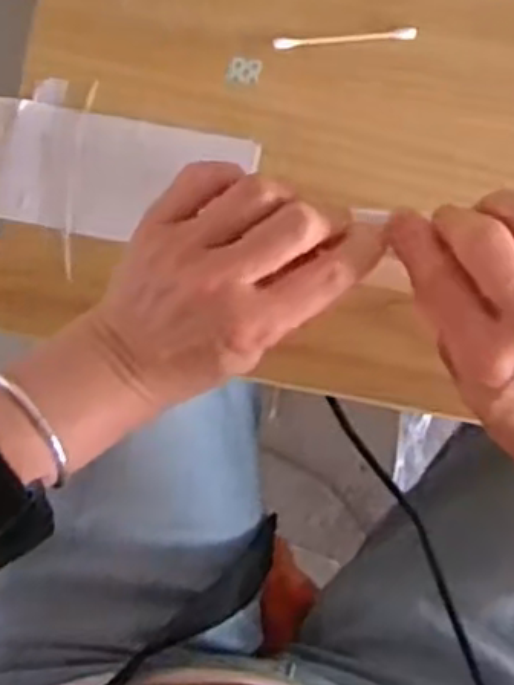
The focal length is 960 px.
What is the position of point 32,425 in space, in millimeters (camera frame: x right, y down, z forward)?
(-95, 35, 400)

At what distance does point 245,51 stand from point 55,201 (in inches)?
5.26

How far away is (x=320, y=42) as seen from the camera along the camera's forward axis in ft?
1.702

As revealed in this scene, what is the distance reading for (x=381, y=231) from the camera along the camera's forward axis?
0.430 m

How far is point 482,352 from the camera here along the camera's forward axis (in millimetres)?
395

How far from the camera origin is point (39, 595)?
497 millimetres

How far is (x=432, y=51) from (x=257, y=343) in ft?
0.736

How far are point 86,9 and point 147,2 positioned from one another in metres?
0.034

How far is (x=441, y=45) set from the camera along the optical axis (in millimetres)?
524

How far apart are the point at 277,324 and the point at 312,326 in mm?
108

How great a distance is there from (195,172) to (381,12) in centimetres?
17.9

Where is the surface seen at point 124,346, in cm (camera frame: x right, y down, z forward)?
(-5.9, 0.1, 42.3)

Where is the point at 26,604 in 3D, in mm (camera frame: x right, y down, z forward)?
(-120, 135, 497)

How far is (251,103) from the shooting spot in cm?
52.6

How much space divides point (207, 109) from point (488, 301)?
0.693ft

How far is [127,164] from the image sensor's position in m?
0.527

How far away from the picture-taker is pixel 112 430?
0.429m

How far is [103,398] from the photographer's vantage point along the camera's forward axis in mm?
419
